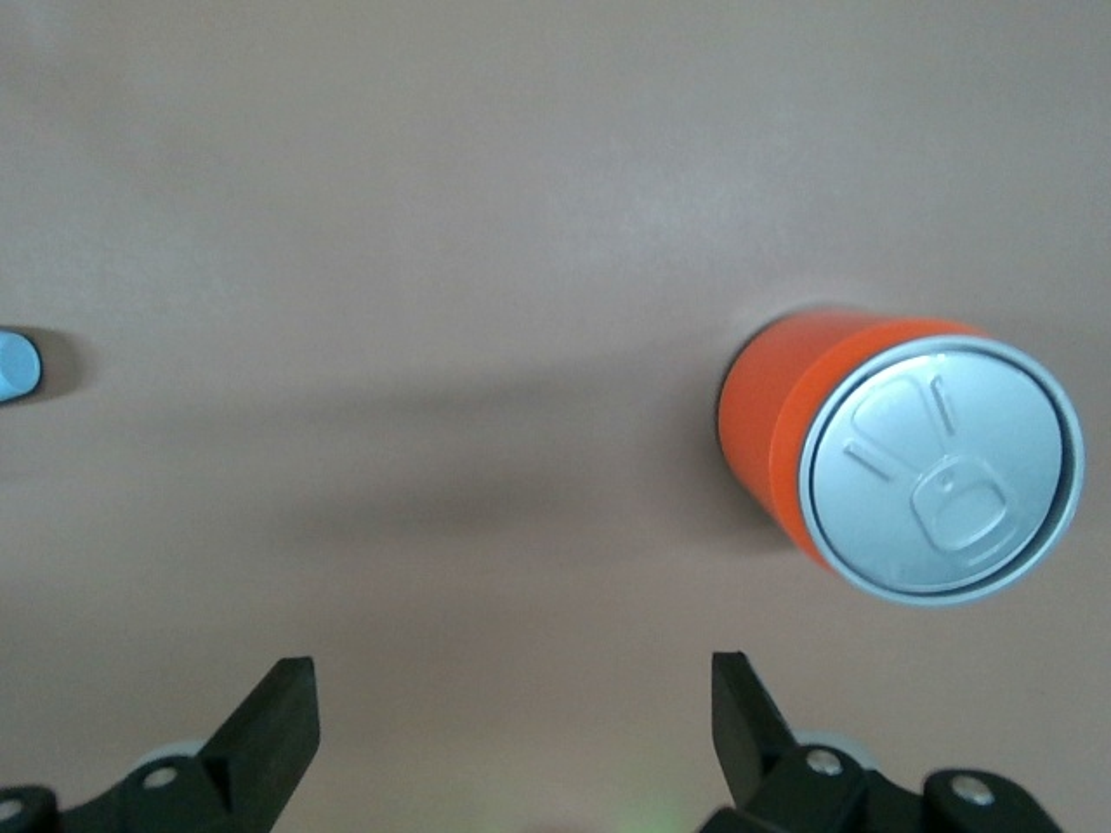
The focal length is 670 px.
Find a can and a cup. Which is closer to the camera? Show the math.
Can: pixel (893, 455), depth: about 39.8 cm
Cup: pixel (13, 367), depth: about 56.6 cm
Compare the depths: 39.8 < 56.6
Answer: can
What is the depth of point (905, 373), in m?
0.388
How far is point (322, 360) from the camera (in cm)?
59.1
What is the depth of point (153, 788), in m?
0.106
